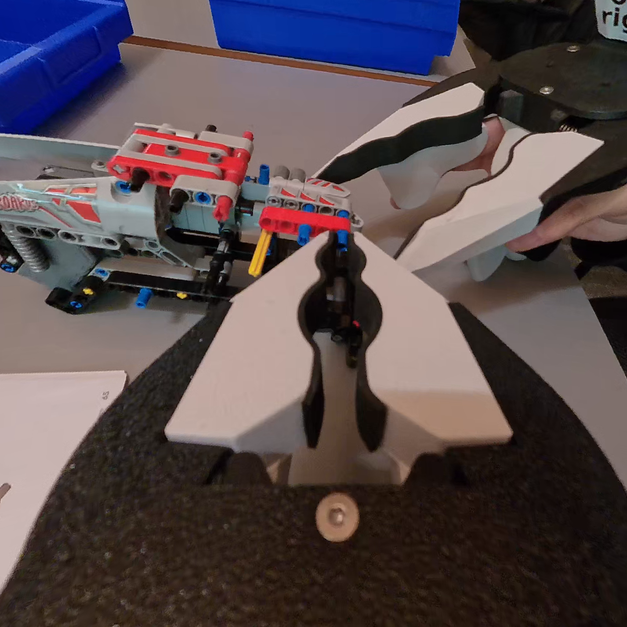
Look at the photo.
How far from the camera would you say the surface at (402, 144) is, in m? 0.167
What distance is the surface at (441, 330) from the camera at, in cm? 8.7
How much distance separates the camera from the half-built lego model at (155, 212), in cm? 14.1
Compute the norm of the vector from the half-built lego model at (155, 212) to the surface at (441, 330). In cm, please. 11.7
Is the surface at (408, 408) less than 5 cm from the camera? Nope
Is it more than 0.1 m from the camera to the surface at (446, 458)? Nope
